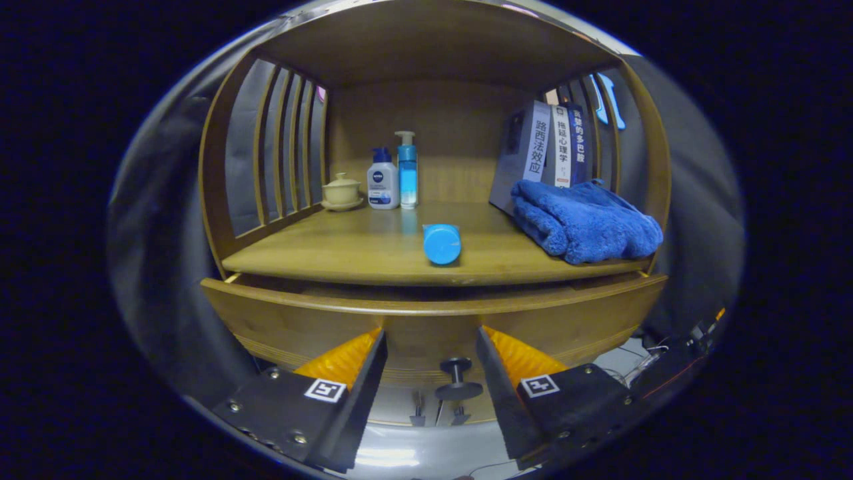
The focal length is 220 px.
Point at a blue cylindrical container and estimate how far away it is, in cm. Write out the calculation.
Location: (442, 243)
Opposite edges: (423, 245), (461, 245)
Apparent size = 461 - 423 = 38 px
Actual size ≈ 3.1 cm
Distance = focal length * actual size / apparent size = 220 * 3.1 / 38 = 17.9 cm
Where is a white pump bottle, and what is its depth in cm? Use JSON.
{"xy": [382, 180], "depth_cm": 39.7}
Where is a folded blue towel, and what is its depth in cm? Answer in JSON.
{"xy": [586, 224], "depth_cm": 16.5}
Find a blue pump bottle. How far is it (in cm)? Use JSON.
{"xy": [407, 169], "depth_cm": 40.4}
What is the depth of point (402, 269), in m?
0.177
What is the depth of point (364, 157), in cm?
45.2
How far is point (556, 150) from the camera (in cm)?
29.4
